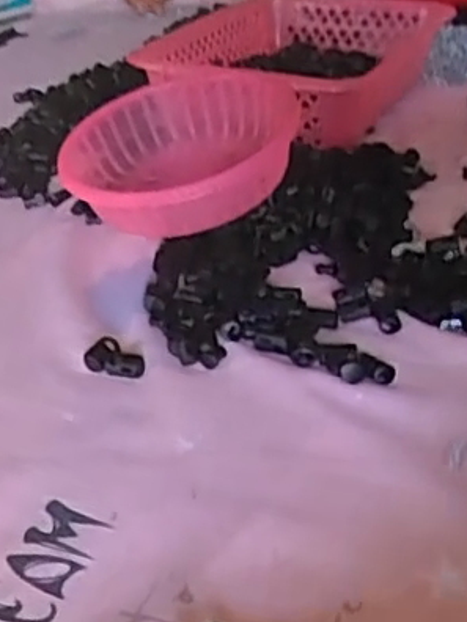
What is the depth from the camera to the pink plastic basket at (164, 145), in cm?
64.1
